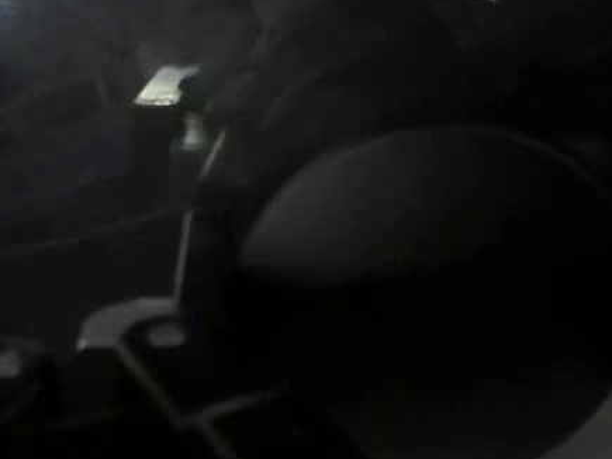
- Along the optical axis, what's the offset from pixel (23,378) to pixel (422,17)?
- 113 mm
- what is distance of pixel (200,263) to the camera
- 143 mm
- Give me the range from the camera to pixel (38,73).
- 220 mm
